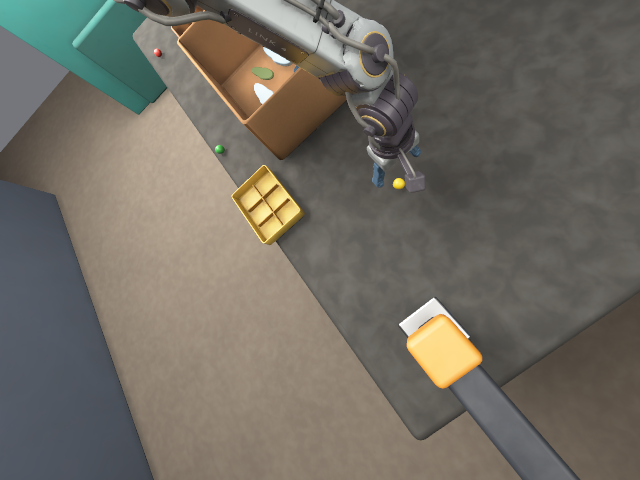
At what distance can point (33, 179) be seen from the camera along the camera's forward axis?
2543 mm

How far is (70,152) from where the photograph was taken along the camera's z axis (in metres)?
2.425

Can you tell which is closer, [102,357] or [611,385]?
[611,385]

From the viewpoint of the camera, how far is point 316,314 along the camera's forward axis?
1.412 meters

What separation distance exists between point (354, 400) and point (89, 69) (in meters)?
2.605

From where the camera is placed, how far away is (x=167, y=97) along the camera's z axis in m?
2.126

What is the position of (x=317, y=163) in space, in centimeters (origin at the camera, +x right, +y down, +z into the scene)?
(-0.7, -20.2, 71.6)

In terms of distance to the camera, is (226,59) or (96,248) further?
(96,248)

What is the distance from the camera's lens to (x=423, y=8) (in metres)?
0.698

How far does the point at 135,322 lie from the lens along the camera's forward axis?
5.930ft

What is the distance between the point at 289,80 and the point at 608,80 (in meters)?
0.636

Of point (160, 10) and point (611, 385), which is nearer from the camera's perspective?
point (160, 10)

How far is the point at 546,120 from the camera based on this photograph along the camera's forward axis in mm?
558

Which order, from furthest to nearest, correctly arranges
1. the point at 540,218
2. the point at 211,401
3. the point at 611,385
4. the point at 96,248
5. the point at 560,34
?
1. the point at 96,248
2. the point at 211,401
3. the point at 611,385
4. the point at 560,34
5. the point at 540,218

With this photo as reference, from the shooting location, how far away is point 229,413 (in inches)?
57.85

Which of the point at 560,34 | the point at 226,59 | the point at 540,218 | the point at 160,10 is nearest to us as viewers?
the point at 160,10

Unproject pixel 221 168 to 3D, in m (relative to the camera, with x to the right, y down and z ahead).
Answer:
(-0.659, -0.478, 1.809)

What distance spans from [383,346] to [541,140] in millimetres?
537

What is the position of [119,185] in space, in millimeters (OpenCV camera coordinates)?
(-1571, -427, 2120)

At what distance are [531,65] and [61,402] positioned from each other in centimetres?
239.4

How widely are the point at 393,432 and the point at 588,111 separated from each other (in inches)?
51.48

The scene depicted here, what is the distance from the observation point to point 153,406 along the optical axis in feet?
5.375

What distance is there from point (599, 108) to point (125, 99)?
8.749 feet
